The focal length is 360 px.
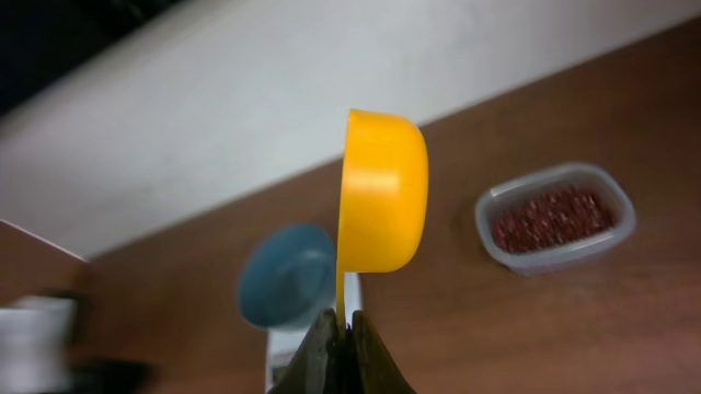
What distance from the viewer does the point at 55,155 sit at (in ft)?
2.531

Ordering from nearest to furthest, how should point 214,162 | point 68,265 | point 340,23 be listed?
point 340,23 < point 214,162 < point 68,265

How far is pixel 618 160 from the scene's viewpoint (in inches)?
19.82

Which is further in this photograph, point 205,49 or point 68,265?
point 68,265

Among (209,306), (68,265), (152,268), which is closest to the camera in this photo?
(209,306)

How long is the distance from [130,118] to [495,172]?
70.1cm

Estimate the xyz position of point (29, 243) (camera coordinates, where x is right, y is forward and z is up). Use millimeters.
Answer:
(-862, 953, -128)

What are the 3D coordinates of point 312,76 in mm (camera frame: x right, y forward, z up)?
(-64, 658, 223)

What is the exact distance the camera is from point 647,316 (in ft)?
1.245

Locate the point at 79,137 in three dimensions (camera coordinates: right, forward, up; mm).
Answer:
(-562, 738, 123)

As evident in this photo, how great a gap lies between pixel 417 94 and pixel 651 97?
1.205ft

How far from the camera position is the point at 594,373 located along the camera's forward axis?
1.212ft

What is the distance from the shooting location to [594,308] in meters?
0.406

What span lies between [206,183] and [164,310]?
0.293 meters

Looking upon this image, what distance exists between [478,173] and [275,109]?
403 mm

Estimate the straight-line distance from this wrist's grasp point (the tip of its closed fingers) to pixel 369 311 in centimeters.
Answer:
45.9

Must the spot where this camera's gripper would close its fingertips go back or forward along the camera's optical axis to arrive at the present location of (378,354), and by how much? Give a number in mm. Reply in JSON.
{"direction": "back", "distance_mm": 27}

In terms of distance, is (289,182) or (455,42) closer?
(455,42)

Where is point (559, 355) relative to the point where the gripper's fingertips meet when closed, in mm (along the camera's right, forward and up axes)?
(236, 298, -143)

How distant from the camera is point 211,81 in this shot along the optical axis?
25.92 inches

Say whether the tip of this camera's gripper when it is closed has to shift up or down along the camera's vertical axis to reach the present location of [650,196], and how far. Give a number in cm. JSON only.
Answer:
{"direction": "up", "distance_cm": 3.4}

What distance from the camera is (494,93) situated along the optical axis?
0.697 metres

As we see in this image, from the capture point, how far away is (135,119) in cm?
71.2

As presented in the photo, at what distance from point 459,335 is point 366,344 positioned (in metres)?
0.432

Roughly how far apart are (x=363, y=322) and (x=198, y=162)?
31.42 inches

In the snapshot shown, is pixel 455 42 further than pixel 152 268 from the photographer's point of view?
No

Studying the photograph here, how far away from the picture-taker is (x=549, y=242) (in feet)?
1.412
